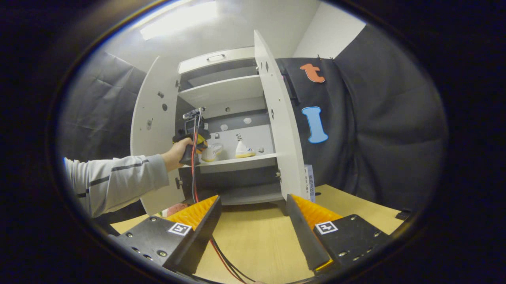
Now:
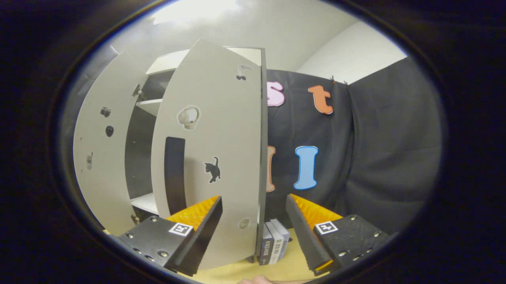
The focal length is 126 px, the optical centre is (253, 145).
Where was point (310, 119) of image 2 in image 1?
[308, 88]
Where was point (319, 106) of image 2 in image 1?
[312, 78]
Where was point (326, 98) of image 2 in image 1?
[316, 71]
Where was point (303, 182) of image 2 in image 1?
[316, 136]
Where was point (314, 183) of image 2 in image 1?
[325, 136]
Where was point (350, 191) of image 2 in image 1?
[361, 142]
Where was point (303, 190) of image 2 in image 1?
[318, 143]
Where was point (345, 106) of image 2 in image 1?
[335, 75]
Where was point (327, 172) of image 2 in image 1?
[334, 127]
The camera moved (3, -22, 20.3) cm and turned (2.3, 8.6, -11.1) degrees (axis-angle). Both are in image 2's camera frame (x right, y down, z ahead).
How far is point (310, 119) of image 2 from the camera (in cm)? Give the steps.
Same point in image 1: (308, 88)
Lens distortion: too large to triangulate
Estimated depth ≈ 74.6 cm
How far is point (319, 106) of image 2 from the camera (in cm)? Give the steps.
Same point in image 1: (312, 78)
Lens distortion: too large to triangulate
Estimated depth ≈ 76.6 cm
